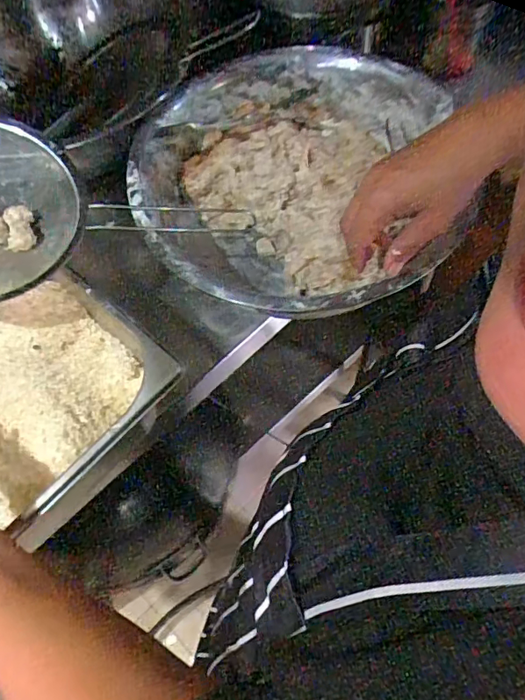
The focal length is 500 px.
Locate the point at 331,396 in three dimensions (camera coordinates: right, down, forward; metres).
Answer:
(0.171, 0.117, 1.250)

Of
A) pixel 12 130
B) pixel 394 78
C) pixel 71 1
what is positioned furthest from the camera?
pixel 71 1

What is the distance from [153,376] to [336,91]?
40.9cm

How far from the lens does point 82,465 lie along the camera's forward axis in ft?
1.302

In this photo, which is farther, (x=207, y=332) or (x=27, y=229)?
(x=207, y=332)

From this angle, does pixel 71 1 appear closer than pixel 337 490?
No

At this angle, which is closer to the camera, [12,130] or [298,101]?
[12,130]

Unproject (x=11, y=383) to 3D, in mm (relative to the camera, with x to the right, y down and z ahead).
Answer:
(-237, 32, 475)

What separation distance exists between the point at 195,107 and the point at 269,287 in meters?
0.221

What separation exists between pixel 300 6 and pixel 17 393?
21.91 inches

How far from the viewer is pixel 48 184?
19.95 inches

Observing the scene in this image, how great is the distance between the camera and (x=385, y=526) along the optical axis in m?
0.277

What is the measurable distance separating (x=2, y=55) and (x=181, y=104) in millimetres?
296

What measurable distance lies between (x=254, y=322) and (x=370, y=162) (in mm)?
220

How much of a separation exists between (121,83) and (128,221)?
1.475 feet

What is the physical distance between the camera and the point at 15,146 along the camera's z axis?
0.509 meters

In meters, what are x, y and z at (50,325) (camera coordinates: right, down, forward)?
(-0.214, -0.024, 0.509)

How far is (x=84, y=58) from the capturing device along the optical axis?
0.705m

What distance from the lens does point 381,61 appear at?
57.5 centimetres

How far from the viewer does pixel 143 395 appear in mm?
424

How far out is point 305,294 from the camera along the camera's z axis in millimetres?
542

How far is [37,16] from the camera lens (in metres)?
0.645

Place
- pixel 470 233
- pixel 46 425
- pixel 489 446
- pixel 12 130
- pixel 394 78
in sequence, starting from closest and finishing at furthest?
pixel 489 446 < pixel 470 233 < pixel 46 425 < pixel 12 130 < pixel 394 78
